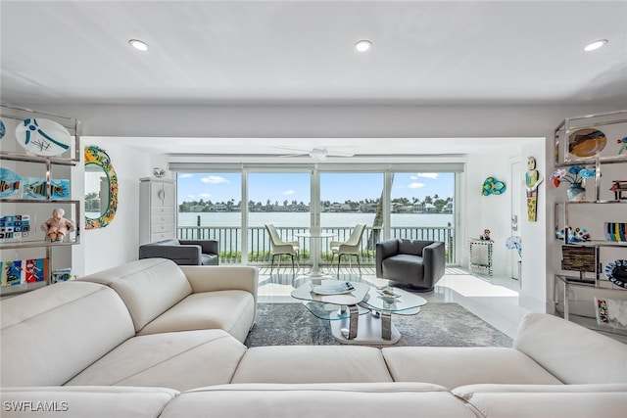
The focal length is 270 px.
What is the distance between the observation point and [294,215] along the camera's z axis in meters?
5.62

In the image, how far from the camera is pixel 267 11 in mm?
1618

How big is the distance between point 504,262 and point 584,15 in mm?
4213

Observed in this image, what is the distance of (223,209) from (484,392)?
5.39 meters

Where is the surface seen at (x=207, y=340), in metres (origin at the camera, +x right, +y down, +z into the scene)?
(-0.61, 0.76, 1.54)

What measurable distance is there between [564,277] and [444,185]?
294cm

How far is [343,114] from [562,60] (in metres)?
1.97

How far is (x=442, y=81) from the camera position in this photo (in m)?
2.54

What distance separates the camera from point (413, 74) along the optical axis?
2.41m

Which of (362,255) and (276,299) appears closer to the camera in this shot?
(276,299)

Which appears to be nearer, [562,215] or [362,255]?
[562,215]

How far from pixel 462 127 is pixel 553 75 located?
896 mm

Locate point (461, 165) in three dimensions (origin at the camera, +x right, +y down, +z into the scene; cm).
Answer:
(298, -87, 536)

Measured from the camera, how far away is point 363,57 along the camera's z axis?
6.92 ft

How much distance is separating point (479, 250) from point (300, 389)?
5283 mm

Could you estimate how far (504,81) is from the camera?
2.54 metres

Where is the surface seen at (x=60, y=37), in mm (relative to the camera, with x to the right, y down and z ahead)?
(-1780, -1205, 1873)

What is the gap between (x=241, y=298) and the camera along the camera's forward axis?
2279 mm

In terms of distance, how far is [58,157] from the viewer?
8.57ft

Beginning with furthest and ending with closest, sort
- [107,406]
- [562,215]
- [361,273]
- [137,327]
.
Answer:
[361,273] > [562,215] > [137,327] > [107,406]

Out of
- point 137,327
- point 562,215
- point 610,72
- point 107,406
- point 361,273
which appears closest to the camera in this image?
point 107,406

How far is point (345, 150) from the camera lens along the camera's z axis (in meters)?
4.78
